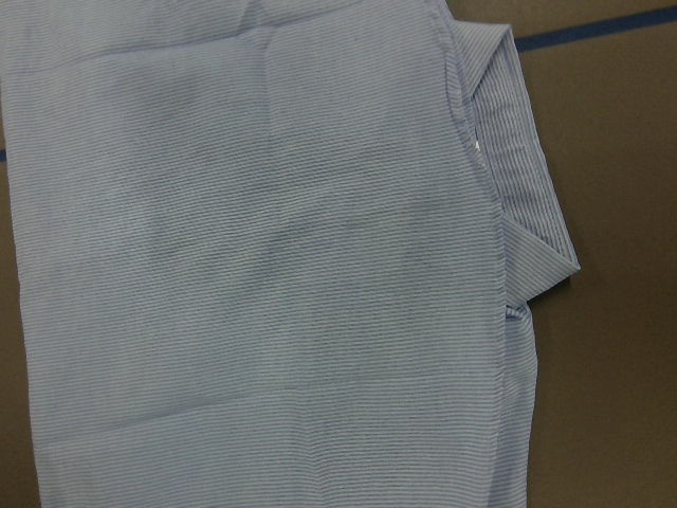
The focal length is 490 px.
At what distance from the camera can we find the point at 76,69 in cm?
37.7

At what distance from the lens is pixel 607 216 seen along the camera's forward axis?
12.10 inches

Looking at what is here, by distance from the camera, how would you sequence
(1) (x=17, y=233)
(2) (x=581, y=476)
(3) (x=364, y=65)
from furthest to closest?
(1) (x=17, y=233) > (3) (x=364, y=65) > (2) (x=581, y=476)

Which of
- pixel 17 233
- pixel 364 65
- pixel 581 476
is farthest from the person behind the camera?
pixel 17 233

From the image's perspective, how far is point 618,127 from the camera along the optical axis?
0.309 m

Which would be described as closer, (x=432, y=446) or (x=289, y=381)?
(x=432, y=446)

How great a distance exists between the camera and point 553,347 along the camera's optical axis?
308mm

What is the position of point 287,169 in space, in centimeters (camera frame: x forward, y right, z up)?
(34.4, -3.7, 5.8)

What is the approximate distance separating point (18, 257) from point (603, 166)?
426mm

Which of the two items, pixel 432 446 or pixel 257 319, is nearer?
pixel 432 446

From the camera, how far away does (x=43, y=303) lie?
36.5 centimetres

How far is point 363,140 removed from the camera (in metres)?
0.334

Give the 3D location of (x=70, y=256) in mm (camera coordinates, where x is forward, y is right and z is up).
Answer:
(361, -199, -3)

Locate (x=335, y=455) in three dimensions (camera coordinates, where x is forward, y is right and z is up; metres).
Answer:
(0.316, -0.003, -0.131)

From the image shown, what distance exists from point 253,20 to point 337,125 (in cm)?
10.2

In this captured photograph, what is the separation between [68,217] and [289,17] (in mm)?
221

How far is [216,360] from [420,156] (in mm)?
195

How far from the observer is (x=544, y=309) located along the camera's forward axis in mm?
311

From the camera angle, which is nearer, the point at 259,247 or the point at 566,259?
the point at 566,259

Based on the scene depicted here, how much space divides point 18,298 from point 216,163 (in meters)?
0.190

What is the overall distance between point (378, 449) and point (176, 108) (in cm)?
27.8

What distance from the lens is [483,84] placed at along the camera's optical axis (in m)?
0.323

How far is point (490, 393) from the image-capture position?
29.6cm
